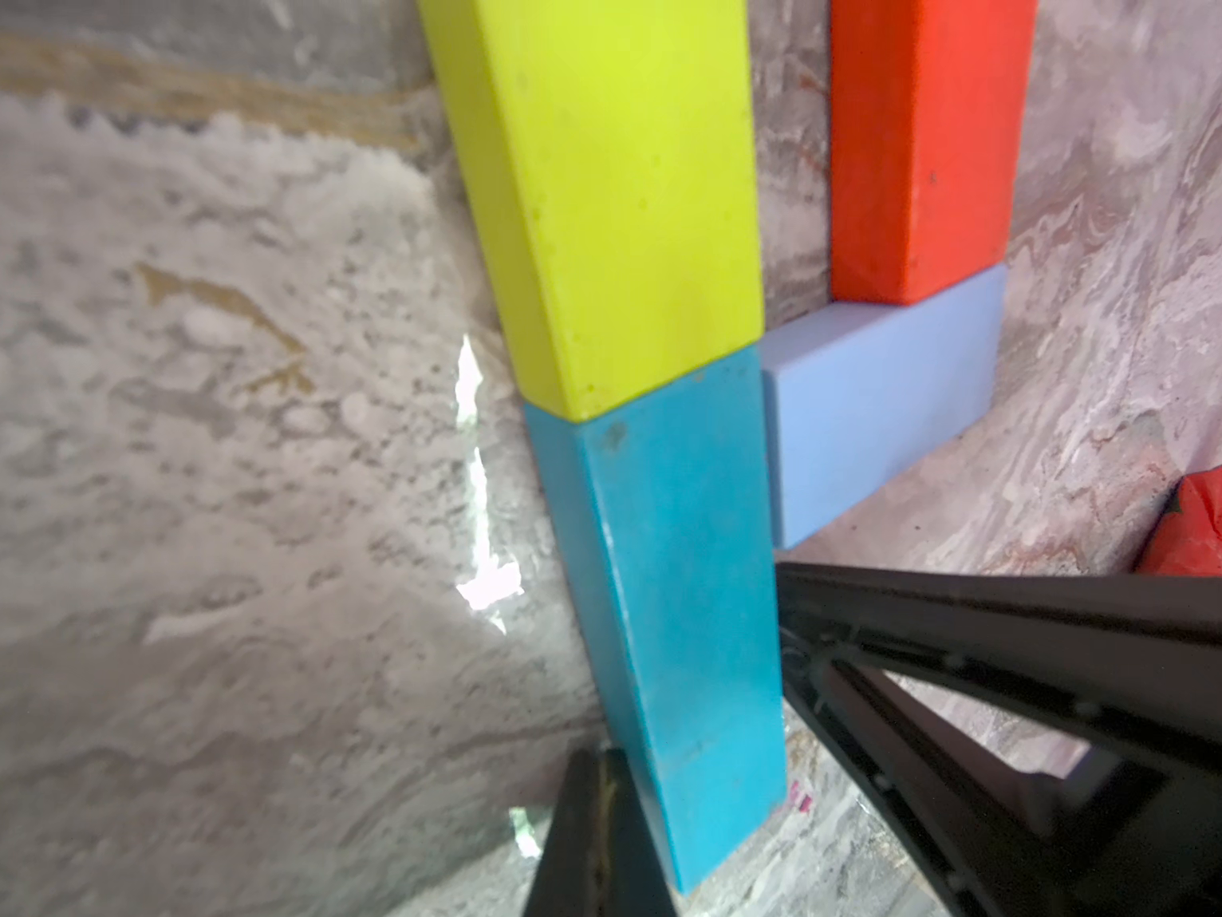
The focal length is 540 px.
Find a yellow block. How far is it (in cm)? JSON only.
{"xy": [597, 97], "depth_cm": 4.9}
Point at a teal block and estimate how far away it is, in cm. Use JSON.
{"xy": [655, 476], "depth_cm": 6.6}
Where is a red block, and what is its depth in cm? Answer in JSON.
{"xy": [932, 61], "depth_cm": 7.2}
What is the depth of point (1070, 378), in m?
0.17
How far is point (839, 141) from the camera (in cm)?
8.3
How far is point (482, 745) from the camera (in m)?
0.08
